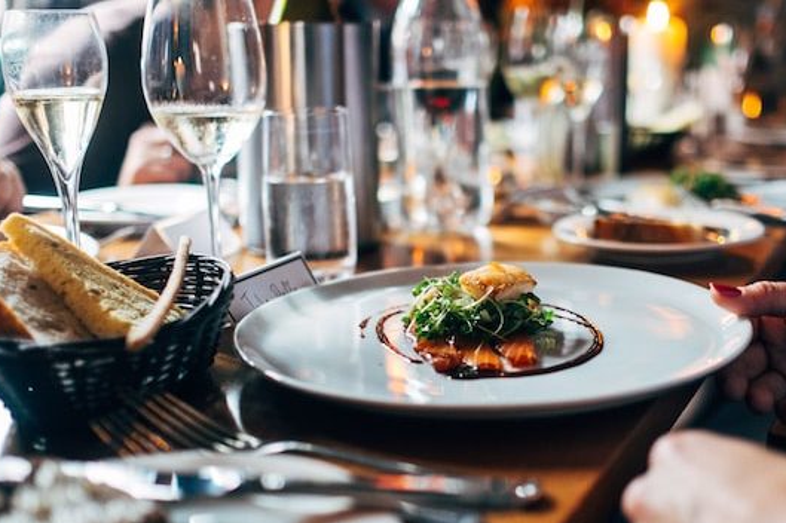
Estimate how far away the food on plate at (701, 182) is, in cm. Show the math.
Edges: (671, 179), (738, 191)
True size ≈ 12.1 cm
Size in the image = √((738 − 671)² + (191 − 179)²) = 68 px
Focal length ≈ 930 px
Depth = focal length × true size ÷ size in the image = 930 × 12.1 ÷ 68 = 165.5 cm
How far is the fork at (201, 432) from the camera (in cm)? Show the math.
Edges: (92, 432), (533, 480)
True size ≈ 28.4 cm
Size in the image = √((533 − 92)² + (480 − 432)²) = 444 px
Depth = focal length × true size ÷ size in the image = 930 × 28.4 ÷ 444 = 59.5 cm
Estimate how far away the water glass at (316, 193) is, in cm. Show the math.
Edges: (314, 107), (323, 279)
True size ≈ 21.2 cm
Size in the image = √((323 − 314)² + (279 − 107)²) = 172 px
Depth = focal length × true size ÷ size in the image = 930 × 21.2 ÷ 172 = 114.6 cm
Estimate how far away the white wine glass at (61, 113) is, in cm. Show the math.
Edges: (72, 10), (72, 242)
True size ≈ 22.3 cm
Size in the image = 242 − 10 = 232 px
Depth = focal length × true size ÷ size in the image = 930 × 22.3 ÷ 232 = 89.4 cm
